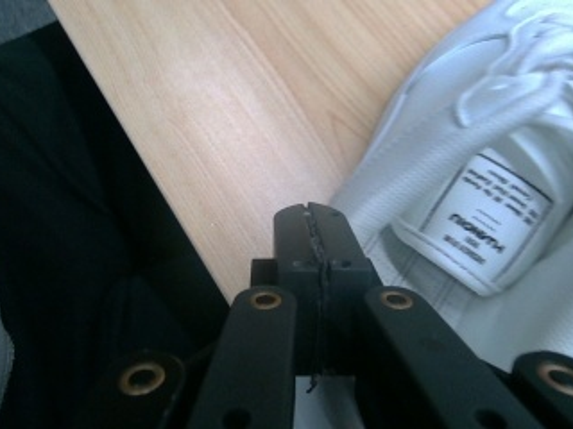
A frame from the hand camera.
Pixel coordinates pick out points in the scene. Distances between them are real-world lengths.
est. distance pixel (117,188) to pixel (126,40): 11.3cm
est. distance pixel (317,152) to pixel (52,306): 19.5cm
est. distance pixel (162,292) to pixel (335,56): 21.2cm
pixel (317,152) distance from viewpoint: 20.9cm
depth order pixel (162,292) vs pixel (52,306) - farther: pixel (162,292)
